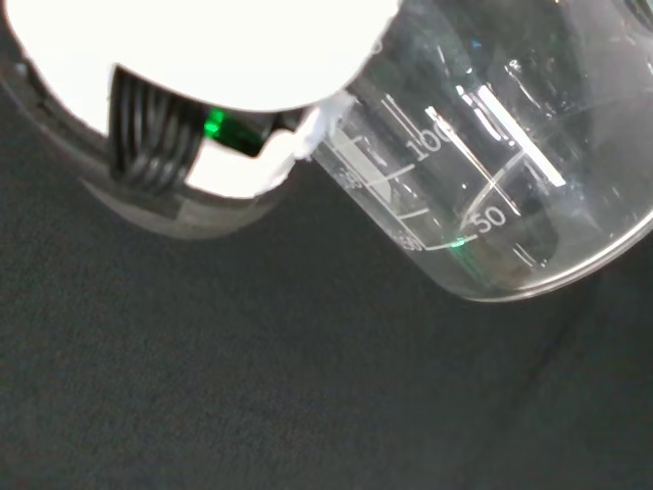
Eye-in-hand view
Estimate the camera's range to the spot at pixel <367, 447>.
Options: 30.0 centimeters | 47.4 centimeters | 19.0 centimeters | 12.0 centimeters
30.0 centimeters
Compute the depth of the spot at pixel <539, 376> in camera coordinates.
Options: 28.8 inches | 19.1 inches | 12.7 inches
12.7 inches
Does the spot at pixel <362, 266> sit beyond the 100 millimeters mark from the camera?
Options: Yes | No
Yes
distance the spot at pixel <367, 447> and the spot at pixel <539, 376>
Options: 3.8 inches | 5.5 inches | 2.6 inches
3.8 inches
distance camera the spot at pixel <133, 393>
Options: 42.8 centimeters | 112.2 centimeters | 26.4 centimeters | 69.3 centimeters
26.4 centimeters
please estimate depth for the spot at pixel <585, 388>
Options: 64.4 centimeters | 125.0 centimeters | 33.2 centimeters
33.2 centimeters
